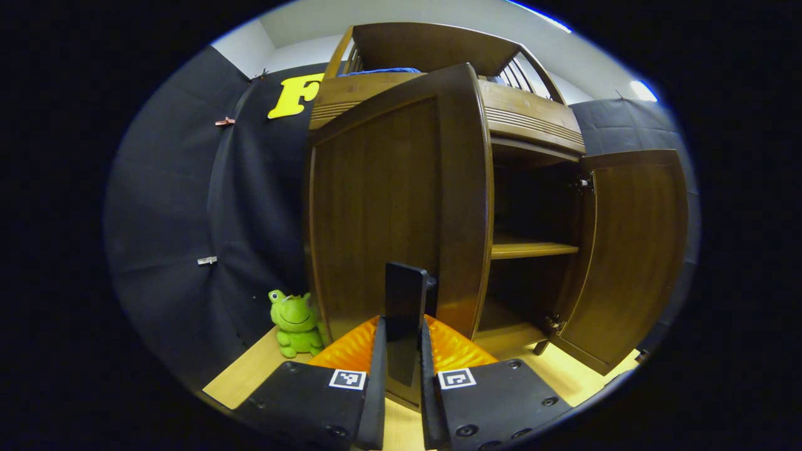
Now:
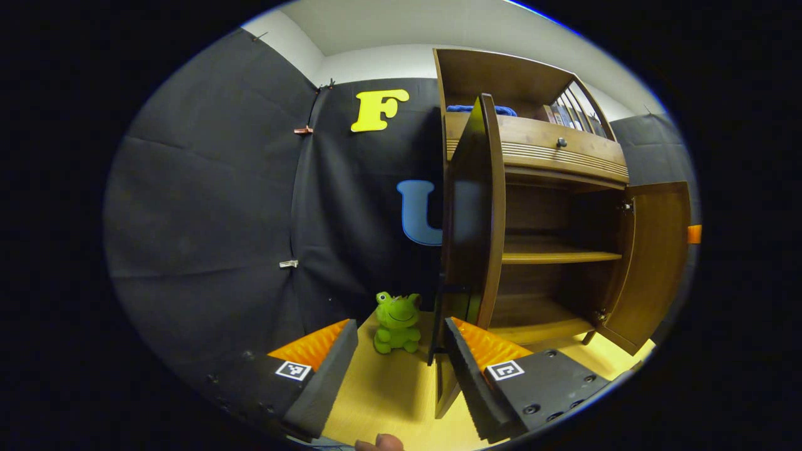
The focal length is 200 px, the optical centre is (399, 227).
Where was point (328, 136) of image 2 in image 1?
[248, 125]
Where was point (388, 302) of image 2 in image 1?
[279, 302]
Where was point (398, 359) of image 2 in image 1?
hidden
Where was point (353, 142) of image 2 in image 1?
[268, 130]
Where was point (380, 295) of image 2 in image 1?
[271, 294]
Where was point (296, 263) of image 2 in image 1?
[214, 259]
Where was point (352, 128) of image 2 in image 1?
[269, 115]
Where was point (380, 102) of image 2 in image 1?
[302, 86]
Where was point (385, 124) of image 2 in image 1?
[301, 108]
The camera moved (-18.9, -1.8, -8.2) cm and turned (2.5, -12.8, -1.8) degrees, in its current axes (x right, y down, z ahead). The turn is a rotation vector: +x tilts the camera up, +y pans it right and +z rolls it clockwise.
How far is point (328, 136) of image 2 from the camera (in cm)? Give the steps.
Match in image 1: (248, 125)
Lens distortion: too large to triangulate
Estimated depth: about 87.8 cm
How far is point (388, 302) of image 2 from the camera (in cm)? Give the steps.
Match in image 1: (279, 302)
Lens distortion: too large to triangulate
Estimated depth: about 55.6 cm
